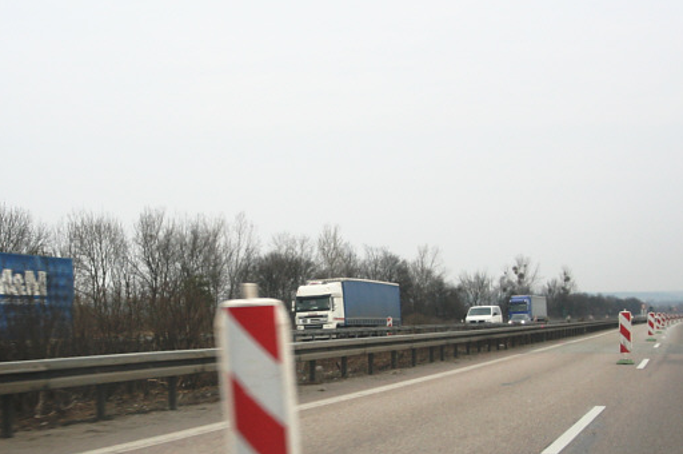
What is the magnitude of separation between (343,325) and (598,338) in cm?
1487

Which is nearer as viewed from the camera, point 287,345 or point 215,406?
point 287,345

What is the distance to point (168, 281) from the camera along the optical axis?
1687 cm

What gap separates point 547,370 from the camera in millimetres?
17425

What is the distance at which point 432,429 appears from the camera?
28.8 ft

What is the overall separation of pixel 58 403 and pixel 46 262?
7443 mm

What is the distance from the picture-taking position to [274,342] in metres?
3.61

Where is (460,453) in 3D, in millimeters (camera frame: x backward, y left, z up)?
(-7260, -1161, -2198)

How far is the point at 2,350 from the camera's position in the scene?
10.9m

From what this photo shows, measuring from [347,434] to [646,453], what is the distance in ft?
10.4

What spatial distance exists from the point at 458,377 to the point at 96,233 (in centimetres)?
4558

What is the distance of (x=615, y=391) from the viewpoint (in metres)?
12.5

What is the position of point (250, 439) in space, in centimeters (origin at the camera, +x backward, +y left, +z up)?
(-365, 44, -103)

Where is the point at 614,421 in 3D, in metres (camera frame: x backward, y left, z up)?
(-9.17, -3.37, -2.40)

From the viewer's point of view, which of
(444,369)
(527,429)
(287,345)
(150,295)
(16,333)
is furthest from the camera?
(444,369)

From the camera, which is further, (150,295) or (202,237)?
(202,237)

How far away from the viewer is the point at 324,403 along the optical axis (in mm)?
11449

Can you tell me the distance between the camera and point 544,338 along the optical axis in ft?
128

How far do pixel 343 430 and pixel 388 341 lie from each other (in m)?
9.29

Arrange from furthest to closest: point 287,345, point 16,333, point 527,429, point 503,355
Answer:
point 503,355 > point 16,333 > point 527,429 > point 287,345

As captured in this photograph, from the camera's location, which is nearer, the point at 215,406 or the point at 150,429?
the point at 150,429

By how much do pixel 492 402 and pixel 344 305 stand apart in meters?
25.3

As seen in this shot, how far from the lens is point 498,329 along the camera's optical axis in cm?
2785
